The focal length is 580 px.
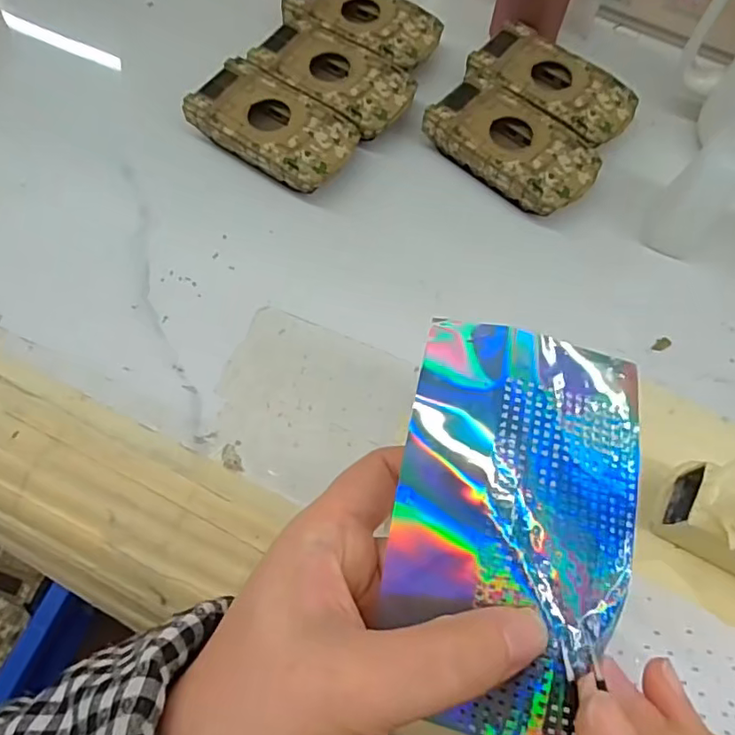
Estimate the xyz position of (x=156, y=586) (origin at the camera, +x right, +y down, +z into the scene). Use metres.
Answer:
(-0.091, 0.094, 0.250)

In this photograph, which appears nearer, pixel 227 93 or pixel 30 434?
pixel 30 434

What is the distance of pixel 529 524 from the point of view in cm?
17.3

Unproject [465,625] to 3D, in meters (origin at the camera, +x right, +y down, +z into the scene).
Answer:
(0.026, 0.068, 0.153)

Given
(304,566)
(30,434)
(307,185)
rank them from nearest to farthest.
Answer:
(304,566), (30,434), (307,185)

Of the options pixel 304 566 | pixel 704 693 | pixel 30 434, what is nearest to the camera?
pixel 304 566

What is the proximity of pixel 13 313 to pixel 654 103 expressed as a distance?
0.399 meters

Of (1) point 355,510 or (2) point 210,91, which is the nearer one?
(1) point 355,510

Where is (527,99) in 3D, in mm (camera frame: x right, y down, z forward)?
(93, -155, 334)

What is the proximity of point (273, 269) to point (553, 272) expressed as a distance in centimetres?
15.4

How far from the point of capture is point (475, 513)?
0.176 meters

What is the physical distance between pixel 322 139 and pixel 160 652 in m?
0.263

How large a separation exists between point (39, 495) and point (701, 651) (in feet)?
0.973

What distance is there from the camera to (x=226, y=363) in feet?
0.966

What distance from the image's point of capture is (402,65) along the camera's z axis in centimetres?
34.7

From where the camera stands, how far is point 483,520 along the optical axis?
0.175 metres

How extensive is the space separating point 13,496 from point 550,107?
1.133 ft

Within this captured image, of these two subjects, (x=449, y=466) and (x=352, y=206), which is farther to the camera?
(x=352, y=206)

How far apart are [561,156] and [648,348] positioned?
0.115 meters

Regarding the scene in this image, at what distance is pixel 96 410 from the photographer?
28.1 centimetres

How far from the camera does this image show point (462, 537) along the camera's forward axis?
0.177 m

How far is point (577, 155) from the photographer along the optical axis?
32.1cm

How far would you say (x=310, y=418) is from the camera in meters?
0.284
